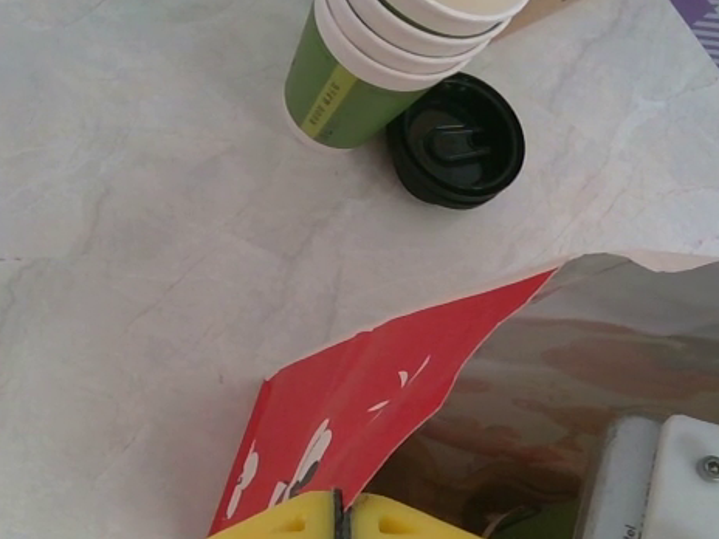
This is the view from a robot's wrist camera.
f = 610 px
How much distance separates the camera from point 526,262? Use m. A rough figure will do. The depth is 0.43 m.
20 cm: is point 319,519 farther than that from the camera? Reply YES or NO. NO
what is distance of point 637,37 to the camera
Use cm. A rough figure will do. About 55 cm.
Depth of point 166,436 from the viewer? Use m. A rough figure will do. It's roughly 0.31 m from the lens.
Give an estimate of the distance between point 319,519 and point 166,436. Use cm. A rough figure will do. About 25 cm apart.
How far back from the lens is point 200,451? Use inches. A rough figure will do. About 12 in.
